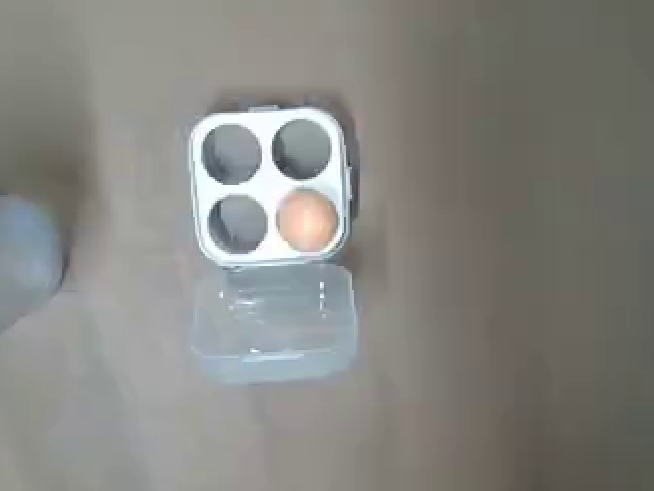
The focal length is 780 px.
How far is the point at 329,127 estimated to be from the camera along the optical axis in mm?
525

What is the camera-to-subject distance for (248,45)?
548mm

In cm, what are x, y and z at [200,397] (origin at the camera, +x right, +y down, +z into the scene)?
(-9.6, 11.5, 58.1)

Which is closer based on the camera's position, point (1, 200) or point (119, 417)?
point (1, 200)

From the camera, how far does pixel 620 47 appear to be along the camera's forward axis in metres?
0.55

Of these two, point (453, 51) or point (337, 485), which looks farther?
point (337, 485)

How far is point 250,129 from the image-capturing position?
20.72 inches

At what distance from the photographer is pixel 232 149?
540 mm

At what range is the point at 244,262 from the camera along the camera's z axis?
53.7 centimetres

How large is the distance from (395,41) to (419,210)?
0.12 meters

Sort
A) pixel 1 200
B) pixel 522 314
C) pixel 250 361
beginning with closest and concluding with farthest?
pixel 250 361 → pixel 1 200 → pixel 522 314

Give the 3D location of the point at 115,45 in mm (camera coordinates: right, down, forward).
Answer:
(-143, -134, 545)

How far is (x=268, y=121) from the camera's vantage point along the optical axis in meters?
0.52

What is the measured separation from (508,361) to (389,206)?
0.15m

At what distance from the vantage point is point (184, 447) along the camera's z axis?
0.59 metres

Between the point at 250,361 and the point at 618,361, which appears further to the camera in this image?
the point at 618,361

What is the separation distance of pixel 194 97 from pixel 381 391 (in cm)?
25.1

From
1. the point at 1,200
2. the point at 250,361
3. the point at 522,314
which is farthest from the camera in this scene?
the point at 522,314

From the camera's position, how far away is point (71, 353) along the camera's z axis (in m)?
0.57

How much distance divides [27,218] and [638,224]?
0.43 meters

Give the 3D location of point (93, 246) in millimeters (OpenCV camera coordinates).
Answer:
(-168, 1, 564)

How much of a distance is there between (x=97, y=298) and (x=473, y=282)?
275 mm

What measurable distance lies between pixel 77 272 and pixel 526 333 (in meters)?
0.33
